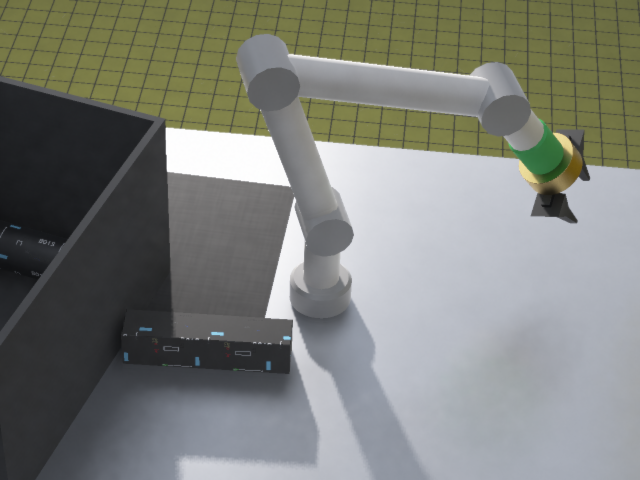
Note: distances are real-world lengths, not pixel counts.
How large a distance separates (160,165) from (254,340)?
213mm

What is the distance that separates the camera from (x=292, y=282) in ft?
5.972

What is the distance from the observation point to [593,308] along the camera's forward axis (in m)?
1.854

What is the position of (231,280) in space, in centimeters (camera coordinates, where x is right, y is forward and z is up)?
(-10.1, 186.7, -4.6)

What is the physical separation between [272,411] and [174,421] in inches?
4.07

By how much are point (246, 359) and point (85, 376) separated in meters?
0.173

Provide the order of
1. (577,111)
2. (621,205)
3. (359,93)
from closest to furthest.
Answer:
(359,93)
(621,205)
(577,111)

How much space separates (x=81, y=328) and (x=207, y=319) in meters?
0.158

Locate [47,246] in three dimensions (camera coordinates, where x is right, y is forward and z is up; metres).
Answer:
(-0.303, 1.817, -0.007)

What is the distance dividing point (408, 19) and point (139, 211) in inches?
87.41

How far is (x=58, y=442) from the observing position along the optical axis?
1.674 metres

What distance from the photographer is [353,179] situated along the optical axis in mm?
2010

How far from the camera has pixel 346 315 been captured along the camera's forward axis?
1831mm

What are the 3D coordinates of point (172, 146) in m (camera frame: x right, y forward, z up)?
(-0.185, 2.046, 0.117)

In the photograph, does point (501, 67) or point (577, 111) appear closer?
point (501, 67)

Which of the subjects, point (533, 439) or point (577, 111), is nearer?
point (533, 439)

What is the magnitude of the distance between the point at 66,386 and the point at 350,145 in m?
0.568

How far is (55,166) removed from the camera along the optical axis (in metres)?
1.820

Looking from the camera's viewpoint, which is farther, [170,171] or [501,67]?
[170,171]

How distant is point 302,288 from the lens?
5.940 ft

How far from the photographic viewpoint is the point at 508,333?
5.968 ft

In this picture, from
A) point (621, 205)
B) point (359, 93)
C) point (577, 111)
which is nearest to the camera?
point (359, 93)

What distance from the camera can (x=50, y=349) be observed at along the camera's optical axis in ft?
5.210
